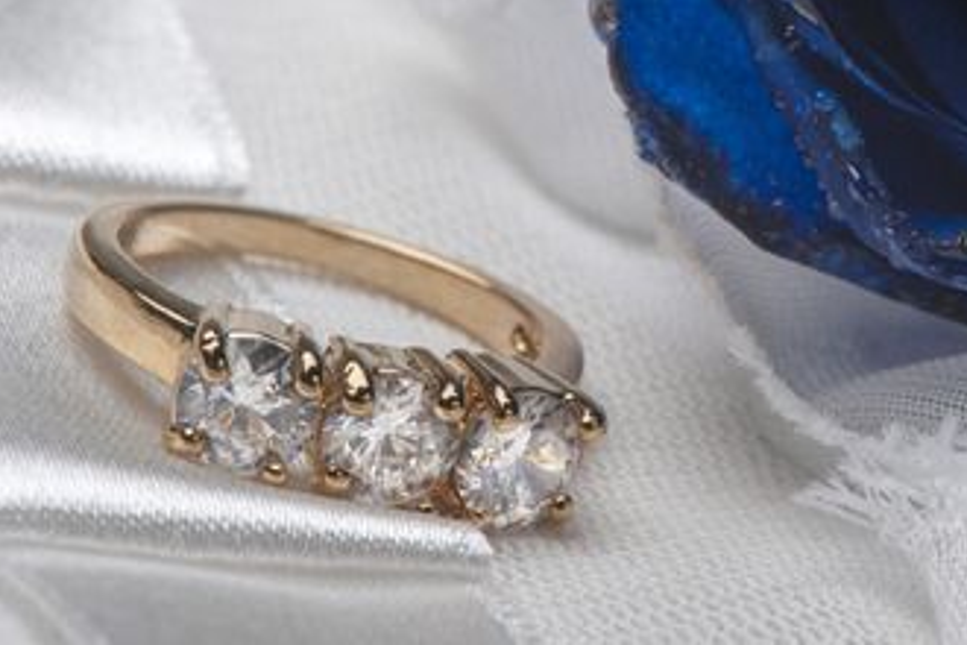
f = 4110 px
From where this photo was taken, how far away is the white gemstone at (250, 408), in m? Reply in plain English.
About 0.16 m from the camera.
Can you estimate how long the gold ring at (344, 385) is, in m? Reply in plain English.
0.02 m or so.
